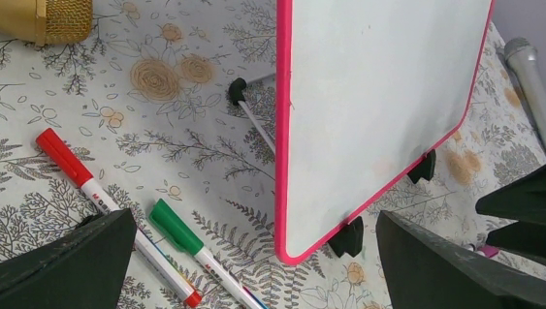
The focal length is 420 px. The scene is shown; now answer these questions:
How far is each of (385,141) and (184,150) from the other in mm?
160

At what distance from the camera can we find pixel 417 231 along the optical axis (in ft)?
0.40

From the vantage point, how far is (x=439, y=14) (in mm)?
345

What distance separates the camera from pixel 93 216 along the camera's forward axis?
0.24 metres

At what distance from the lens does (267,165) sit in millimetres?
342

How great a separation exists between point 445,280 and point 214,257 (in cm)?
19.3

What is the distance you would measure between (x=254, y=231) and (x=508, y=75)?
0.64 meters

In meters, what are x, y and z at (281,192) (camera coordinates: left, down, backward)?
(-0.005, 0.022, -0.244)

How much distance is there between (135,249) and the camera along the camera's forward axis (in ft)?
0.82

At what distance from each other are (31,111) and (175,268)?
0.13 metres

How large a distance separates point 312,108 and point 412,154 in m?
0.19

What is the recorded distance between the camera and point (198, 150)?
0.31 metres

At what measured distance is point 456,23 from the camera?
15.09 inches

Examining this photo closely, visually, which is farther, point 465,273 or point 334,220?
point 334,220

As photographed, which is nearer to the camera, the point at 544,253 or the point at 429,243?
the point at 429,243

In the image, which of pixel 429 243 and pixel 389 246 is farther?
pixel 389 246

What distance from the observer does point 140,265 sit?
0.813 feet

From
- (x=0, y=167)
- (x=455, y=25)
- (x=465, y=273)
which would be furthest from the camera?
(x=455, y=25)

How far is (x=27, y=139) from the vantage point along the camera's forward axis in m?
0.25

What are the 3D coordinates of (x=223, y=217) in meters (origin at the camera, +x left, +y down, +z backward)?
(0.036, 0.045, -0.296)

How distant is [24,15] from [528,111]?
2.409ft

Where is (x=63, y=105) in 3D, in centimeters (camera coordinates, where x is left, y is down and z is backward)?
(13.8, -3.2, -27.0)

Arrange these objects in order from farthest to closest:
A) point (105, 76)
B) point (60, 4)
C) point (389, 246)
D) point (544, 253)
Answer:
point (544, 253), point (105, 76), point (60, 4), point (389, 246)
